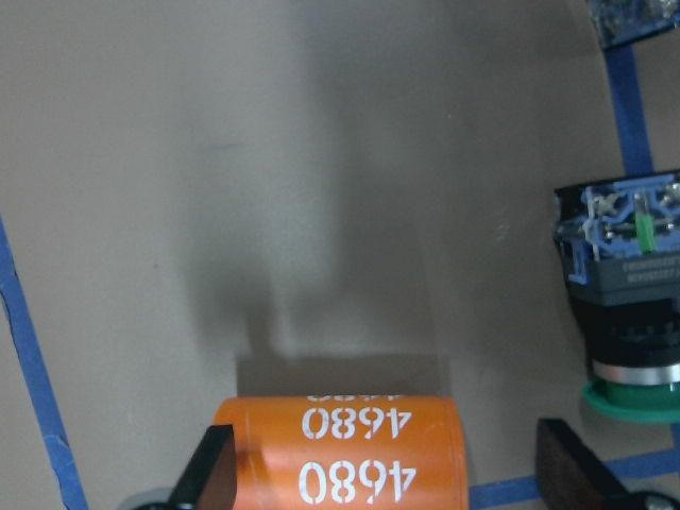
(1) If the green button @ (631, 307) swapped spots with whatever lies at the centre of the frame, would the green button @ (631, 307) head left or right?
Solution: Left
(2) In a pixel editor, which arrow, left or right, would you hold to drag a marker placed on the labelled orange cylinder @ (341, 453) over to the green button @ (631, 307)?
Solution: Right
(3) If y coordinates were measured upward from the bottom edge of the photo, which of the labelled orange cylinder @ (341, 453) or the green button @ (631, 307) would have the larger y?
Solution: The green button
